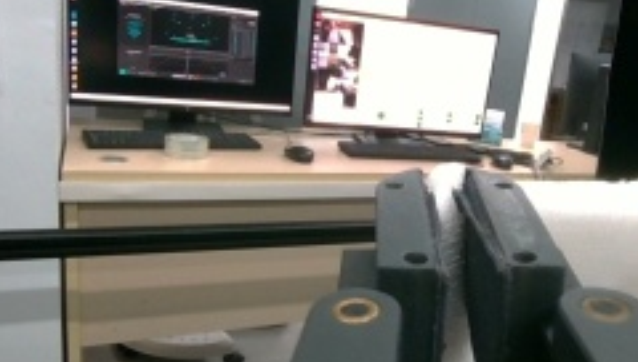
Prompt: From the viewpoint of this shot, is pixel 70,203 under 250 centimeters away? Return a boolean.
Response: true

Prompt: camera to pixel 150,275 distance pls
Reply in plain English.
Response: The range from the camera to pixel 150,275 is 139 centimeters.

Prompt: depth of pixel 190,121
Reply in plain English.
Response: The photo places pixel 190,121 at a depth of 177 centimeters.

Prompt: Which object, pixel 578,163 or pixel 245,169, has more distance to the camera? Reply in plain English.
Response: Between pixel 578,163 and pixel 245,169, the one lying at greater depth is pixel 578,163.

Prompt: Less than 100 centimeters from the camera: is that where pixel 216,126 is? Return a boolean.
Response: false

